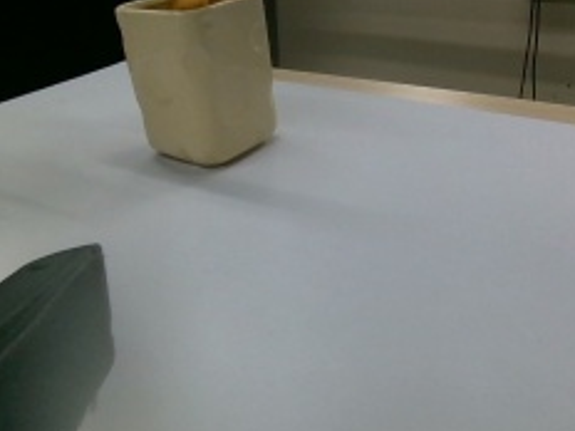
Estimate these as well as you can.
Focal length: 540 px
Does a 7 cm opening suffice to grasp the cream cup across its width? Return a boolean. false
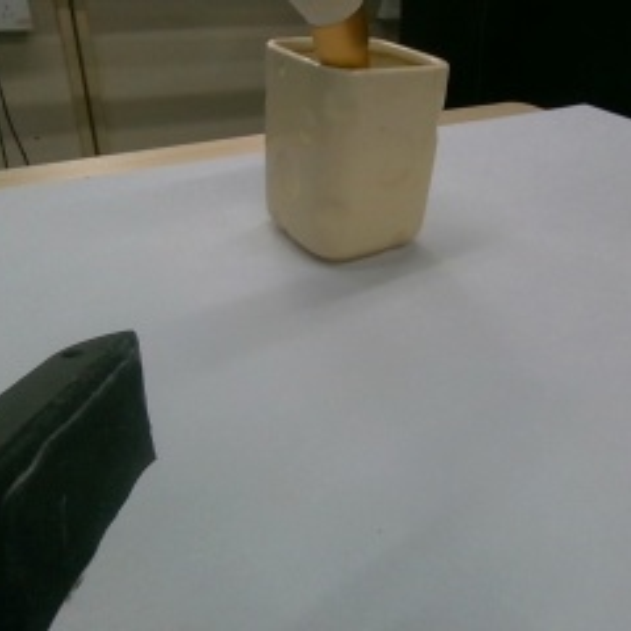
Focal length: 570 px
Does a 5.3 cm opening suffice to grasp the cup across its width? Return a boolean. false
